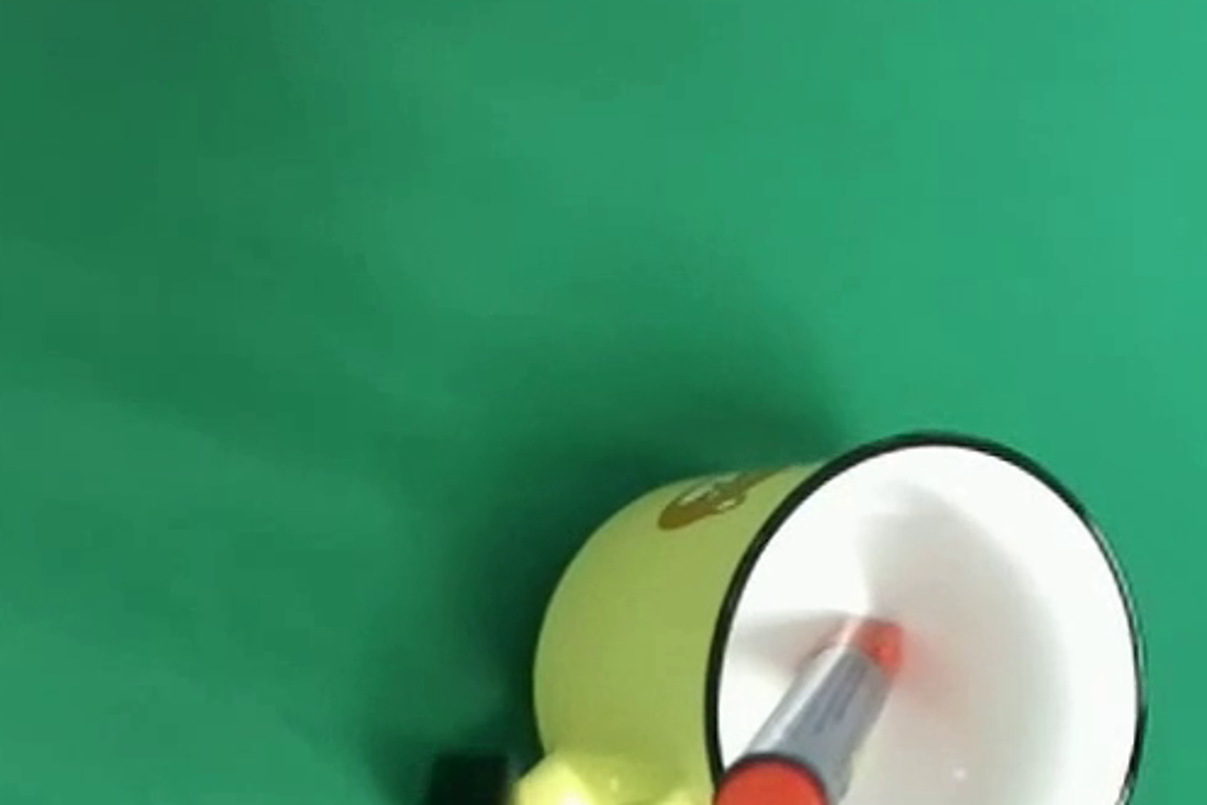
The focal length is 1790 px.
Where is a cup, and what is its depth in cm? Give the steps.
Pixel: (920, 537)
Edges: (534, 670), (1141, 722)
Apparent span = sqrt((1141 - 534)^2 + (722 - 670)^2) = 609 px
Actual span: about 11.8 cm
Distance = focal length * actual span / apparent span = 1790 * 11.8 / 609 = 34.7 cm
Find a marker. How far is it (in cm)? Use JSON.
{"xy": [779, 794], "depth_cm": 27.1}
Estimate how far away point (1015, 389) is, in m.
0.43
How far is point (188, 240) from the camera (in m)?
0.33
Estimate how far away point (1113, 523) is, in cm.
44.6
